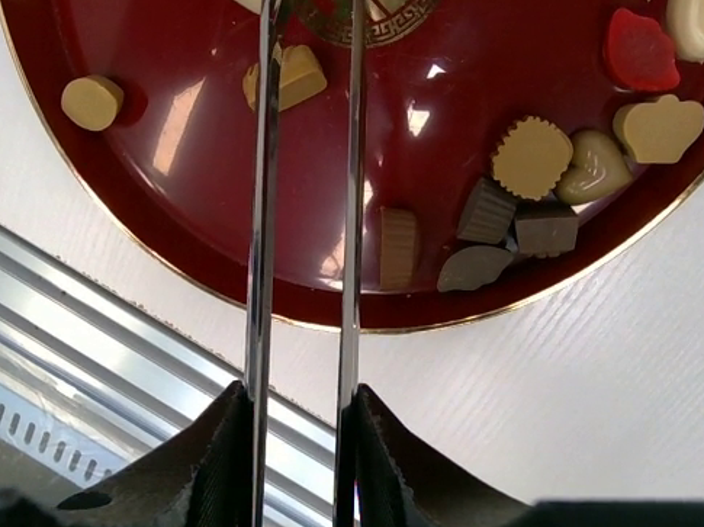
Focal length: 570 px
Prompt: Which way should the gripper drift, left or right, to bump into the plate at (471, 55)?
A. right
B. left
Response: A

Prompt: If the hand sits mid-frame, which side of it, left or right, has more room to spare because of the plate at (471, 55)?
A. left
B. right
Response: A

